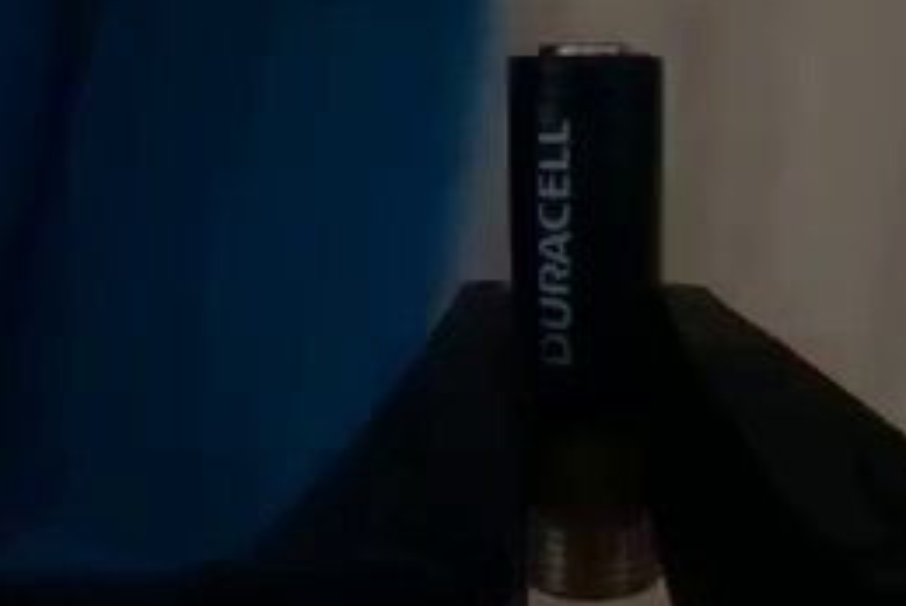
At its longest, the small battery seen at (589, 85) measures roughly 1.8 inches.
